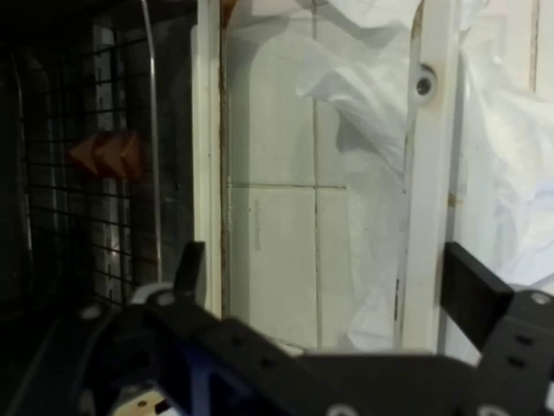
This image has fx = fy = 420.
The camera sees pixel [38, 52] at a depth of 15.1 in.
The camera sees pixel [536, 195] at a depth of 7.6 in.
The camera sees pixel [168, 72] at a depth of 12.5 in.
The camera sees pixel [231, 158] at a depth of 12.4 in.
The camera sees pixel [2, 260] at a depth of 15.7 in.
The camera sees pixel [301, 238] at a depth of 11.3 in.
